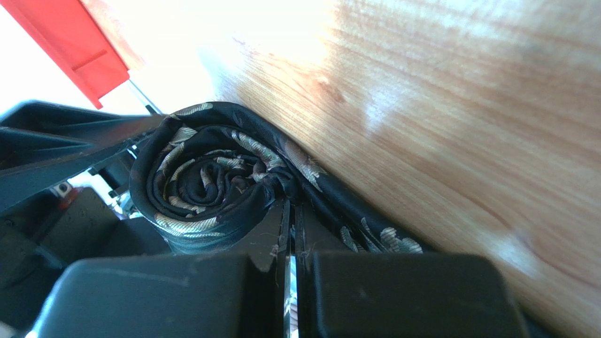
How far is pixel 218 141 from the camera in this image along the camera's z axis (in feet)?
0.496

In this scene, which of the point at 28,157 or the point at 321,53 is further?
the point at 28,157

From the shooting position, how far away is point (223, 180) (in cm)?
14.1

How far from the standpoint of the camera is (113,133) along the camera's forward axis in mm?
152

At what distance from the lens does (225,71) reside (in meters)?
0.137

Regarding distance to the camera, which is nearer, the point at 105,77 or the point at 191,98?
the point at 191,98

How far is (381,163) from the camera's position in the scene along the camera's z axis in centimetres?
8.5

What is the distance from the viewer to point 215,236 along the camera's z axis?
126 mm

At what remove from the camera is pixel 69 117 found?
164 mm

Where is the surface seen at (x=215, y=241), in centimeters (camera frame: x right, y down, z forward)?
(-3.4, 3.1, 12.7)

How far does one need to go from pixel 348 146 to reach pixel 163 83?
10.69 inches

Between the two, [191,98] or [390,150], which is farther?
[191,98]

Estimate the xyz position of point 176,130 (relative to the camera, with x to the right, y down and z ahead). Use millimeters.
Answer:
(-61, -19, 153)

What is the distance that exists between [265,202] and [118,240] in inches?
5.73

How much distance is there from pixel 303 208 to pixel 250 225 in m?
0.024

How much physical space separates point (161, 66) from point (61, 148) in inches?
5.14

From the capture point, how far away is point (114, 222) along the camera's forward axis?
223mm

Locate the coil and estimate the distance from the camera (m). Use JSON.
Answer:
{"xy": [211, 183], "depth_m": 0.141}
